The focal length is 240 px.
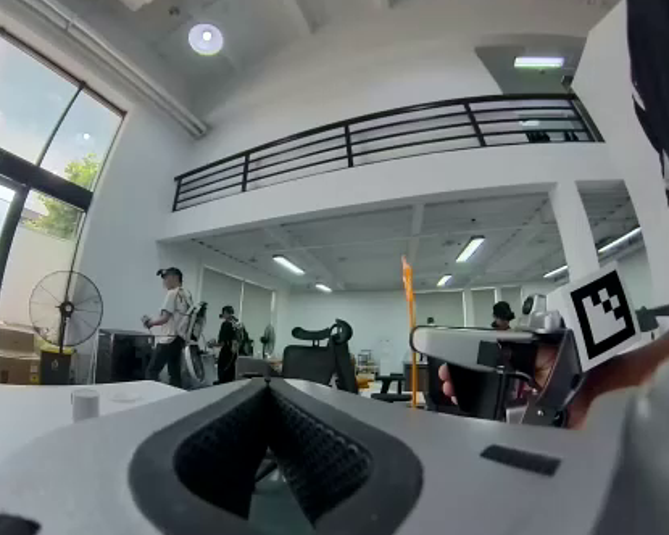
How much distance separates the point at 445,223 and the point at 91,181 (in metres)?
5.656

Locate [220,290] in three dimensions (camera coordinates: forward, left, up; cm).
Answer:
(517.8, 262.2, -56.8)

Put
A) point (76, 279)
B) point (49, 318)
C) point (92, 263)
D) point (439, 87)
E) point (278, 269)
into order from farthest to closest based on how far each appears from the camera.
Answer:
point (278, 269) → point (439, 87) → point (92, 263) → point (76, 279) → point (49, 318)

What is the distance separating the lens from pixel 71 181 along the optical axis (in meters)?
2.086

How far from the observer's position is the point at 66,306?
1.502m

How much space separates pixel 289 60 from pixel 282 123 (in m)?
1.770

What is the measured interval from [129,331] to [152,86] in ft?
13.673

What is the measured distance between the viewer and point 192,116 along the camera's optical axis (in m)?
3.684

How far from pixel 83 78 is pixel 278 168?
375.9cm

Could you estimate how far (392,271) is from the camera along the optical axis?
20.635 ft

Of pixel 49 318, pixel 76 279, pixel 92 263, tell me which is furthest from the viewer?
pixel 92 263

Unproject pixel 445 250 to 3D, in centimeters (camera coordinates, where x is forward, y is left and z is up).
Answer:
(490.2, -223.0, 32.4)

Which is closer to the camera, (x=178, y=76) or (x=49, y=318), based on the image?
(x=49, y=318)

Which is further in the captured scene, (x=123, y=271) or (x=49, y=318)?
(x=123, y=271)

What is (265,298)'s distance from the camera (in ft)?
23.182

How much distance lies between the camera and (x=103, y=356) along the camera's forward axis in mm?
1937

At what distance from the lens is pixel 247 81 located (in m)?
3.999

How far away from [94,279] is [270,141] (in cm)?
348.8

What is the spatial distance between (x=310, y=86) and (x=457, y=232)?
3.468 m

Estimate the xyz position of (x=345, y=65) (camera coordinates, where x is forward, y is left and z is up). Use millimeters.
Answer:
(3531, -393, 3444)

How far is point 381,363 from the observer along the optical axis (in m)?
6.702

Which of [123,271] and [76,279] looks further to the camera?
[123,271]

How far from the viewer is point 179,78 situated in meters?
3.646
